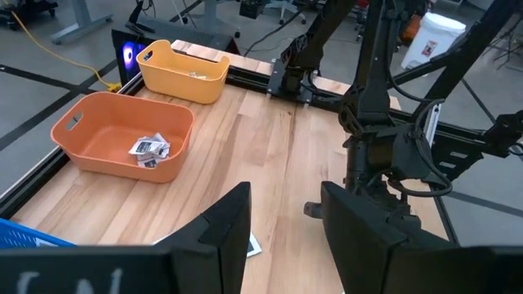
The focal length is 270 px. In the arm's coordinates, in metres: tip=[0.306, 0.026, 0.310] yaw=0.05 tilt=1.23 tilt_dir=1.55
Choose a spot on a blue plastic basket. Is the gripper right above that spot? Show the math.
Blue plastic basket: at (19, 237)
Where the gripper would land: below the picture
Error right in the picture ≈ -0.272 m
Error up in the picture ≈ 0.110 m
Picture right, in the arm's axes = (cos(yaw), sin(yaw)) = (cos(0.05), sin(0.05)) = (0.999, 0.050)
Picture up, in the arm's axes = (-sin(yaw), cos(yaw)) = (-0.050, 0.999)
Move = error right × picture right + error up × picture up = -0.272 × (0.999, 0.050) + 0.110 × (-0.050, 0.999) = (-0.277, 0.096) m
Target = tip + move = (0.306, 0.026) + (-0.277, 0.096) = (0.029, 0.122) m
Length of the move = √((-0.277)² + 0.096²) = 0.293 m
Lined up (within 0.02 m)? 0.293 ≥ 0.02, so no
